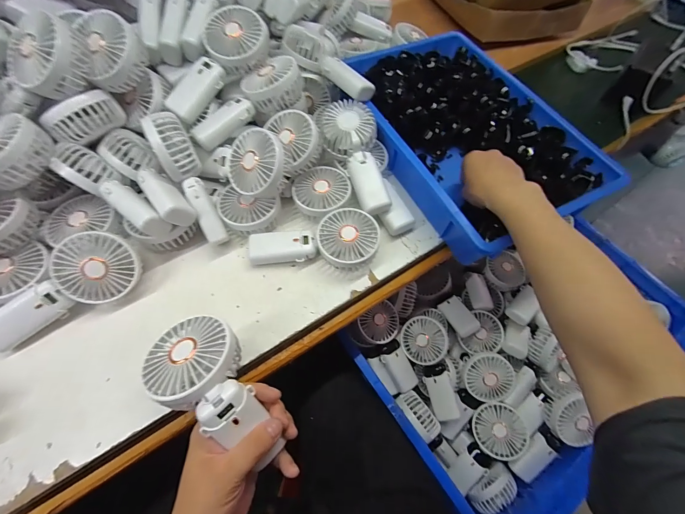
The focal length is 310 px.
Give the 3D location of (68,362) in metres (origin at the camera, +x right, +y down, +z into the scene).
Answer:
(-0.326, 0.126, 0.369)

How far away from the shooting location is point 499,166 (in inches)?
15.93

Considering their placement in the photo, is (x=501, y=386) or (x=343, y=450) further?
(x=501, y=386)

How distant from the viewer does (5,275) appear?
1.237 ft

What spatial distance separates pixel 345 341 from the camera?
1.902 feet

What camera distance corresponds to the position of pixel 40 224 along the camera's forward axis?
0.416m

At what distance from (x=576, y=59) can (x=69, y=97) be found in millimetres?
1045

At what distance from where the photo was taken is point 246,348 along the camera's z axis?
38.9cm

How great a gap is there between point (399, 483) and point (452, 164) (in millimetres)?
526

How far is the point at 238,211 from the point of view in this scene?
435 millimetres

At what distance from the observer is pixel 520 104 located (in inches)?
21.59

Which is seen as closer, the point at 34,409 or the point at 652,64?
the point at 34,409

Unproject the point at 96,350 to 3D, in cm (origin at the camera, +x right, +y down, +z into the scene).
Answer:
(-30.1, 11.4, 37.7)

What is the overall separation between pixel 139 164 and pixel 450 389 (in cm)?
61.4

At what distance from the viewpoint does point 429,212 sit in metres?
0.477

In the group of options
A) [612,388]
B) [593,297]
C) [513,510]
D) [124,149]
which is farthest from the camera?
[513,510]

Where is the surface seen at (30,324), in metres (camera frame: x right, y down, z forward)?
(-0.363, 0.078, 0.360)

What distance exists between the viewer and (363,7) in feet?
2.279

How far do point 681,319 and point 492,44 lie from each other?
2.430 feet

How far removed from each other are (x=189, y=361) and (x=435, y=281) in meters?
0.524

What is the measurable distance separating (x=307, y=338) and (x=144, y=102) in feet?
1.312

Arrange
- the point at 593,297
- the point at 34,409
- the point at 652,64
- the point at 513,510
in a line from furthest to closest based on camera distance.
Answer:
the point at 652,64
the point at 513,510
the point at 34,409
the point at 593,297

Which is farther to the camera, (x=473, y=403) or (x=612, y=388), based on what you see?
(x=473, y=403)
